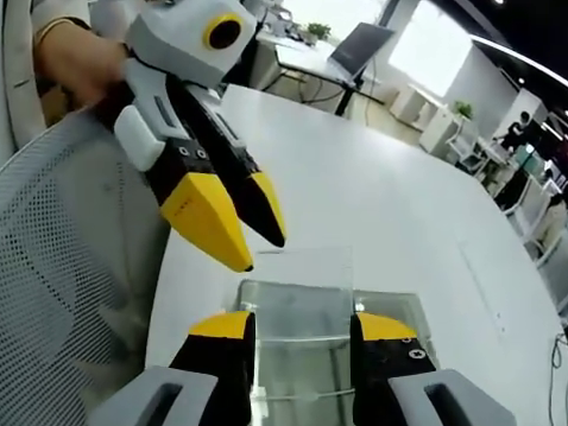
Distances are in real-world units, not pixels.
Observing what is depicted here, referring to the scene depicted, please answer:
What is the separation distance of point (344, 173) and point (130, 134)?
1.485ft

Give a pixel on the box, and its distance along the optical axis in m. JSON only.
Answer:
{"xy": [392, 300], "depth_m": 0.276}

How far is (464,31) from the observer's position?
10.046 feet

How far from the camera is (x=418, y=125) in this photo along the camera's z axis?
3945mm

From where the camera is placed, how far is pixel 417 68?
12.542 feet

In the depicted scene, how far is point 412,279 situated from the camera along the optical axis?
353 millimetres

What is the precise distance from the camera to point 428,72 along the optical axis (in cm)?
383.4

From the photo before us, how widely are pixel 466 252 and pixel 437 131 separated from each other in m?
3.474

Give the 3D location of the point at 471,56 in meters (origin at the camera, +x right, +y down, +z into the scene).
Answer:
(3.842, -3.263, 3.361)

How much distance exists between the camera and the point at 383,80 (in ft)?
13.451

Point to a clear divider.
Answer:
(298, 317)

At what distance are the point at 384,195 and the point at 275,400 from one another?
442 millimetres

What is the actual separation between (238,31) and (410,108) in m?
4.683

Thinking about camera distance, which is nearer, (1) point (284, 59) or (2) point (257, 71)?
(1) point (284, 59)

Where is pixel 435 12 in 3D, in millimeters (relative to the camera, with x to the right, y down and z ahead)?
(2860, -3903, 3011)

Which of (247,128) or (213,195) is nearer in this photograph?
(213,195)

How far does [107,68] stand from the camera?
0.110 metres

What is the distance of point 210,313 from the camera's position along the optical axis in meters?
0.230

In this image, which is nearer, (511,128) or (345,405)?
(345,405)
